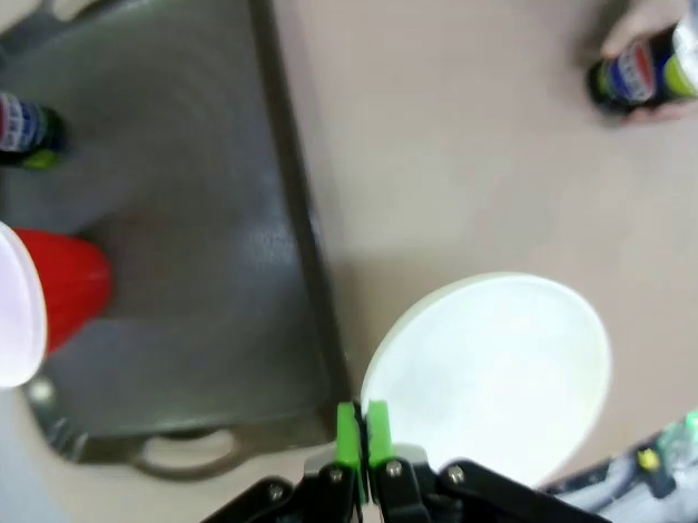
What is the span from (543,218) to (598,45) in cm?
16.8

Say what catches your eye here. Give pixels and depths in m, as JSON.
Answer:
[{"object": "cream-white bowl", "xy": [495, 375], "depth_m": 0.153}]

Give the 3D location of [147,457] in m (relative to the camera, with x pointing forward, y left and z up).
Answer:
(0.275, 0.166, -0.160)

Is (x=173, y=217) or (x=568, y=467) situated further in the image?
(x=568, y=467)

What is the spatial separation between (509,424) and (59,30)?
0.412 m

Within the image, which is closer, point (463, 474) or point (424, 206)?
point (463, 474)

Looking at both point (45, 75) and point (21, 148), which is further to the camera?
point (45, 75)

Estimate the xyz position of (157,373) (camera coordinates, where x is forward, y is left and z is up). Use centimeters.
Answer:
(27.9, 14.8, -8.6)

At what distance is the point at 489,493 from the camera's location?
7.6 cm

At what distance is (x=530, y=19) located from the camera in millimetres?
258

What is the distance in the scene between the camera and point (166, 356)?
27.8 centimetres

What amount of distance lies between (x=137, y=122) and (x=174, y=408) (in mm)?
219

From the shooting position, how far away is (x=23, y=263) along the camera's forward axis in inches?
6.27

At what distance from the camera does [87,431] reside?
283 mm

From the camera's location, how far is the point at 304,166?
241 millimetres

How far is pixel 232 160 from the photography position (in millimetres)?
261

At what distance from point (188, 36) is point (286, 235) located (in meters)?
0.165

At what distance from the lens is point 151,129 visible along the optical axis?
0.831ft
